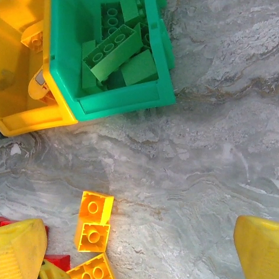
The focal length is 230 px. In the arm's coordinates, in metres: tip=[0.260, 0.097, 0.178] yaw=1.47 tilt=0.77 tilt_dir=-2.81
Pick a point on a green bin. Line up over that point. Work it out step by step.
Green bin: at (116, 101)
Where the gripper would land: (199, 208)
Error right in the image ≈ -0.074 m
Error up in the image ≈ 0.116 m
Image right, in the arm's axes = (cos(yaw), sin(yaw)) = (cos(1.47), sin(1.47)) = (0.101, 0.995)
Image up, in the arm's axes = (-sin(yaw), cos(yaw)) = (-0.995, 0.101)
Move = error right * image right + error up * image up = -0.074 * (0.101, 0.995) + 0.116 * (-0.995, 0.101) = (-0.123, -0.062) m
New position = tip + move = (0.260, 0.097) + (-0.123, -0.062) = (0.137, 0.035) m
Distance to move = sqrt((-0.123)^2 + (-0.062)^2) = 0.138 m
Lined up before the move (within 0.02 m)? 0.138 >= 0.02, so no
